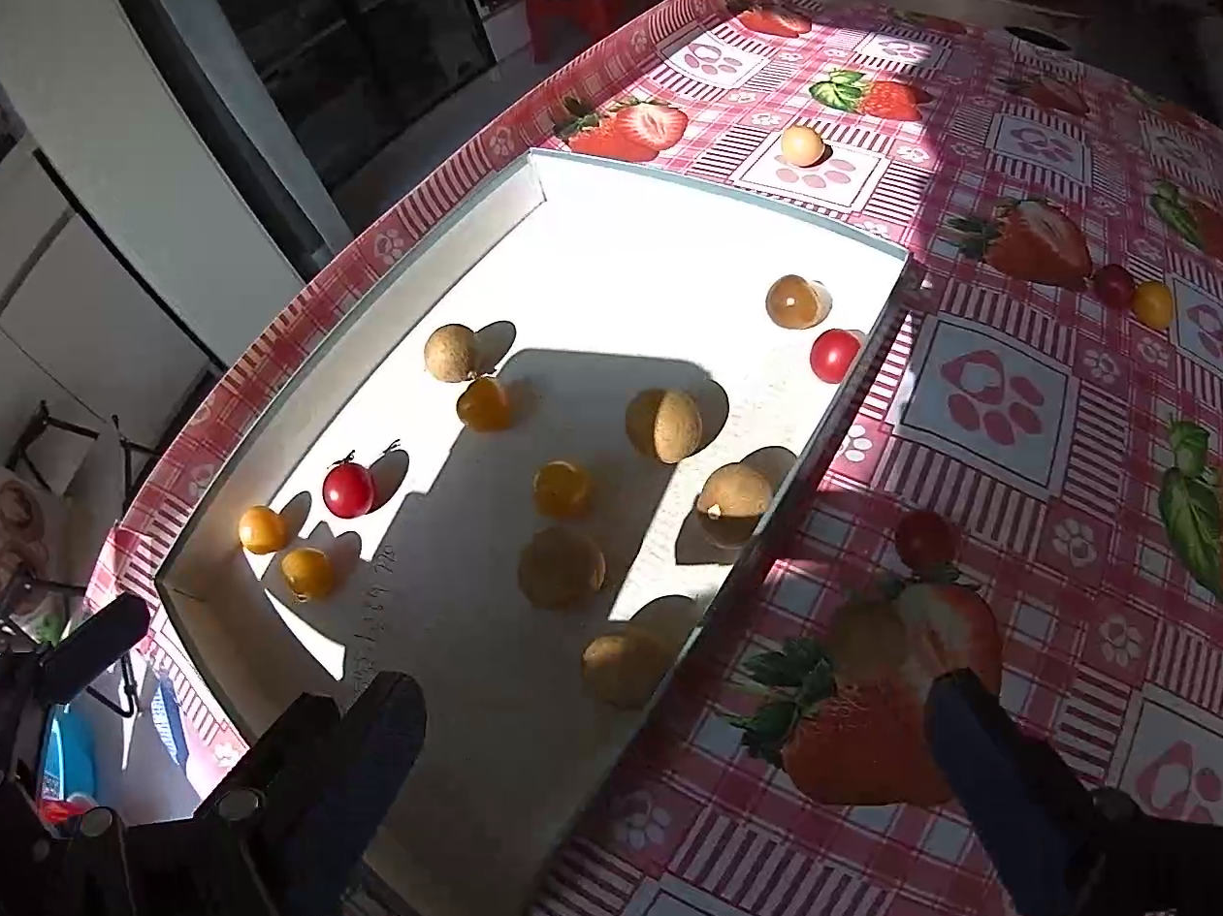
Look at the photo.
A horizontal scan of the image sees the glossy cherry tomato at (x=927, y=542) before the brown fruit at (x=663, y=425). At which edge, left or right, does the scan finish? left
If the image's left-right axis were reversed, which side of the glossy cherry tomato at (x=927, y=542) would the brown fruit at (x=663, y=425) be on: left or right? right
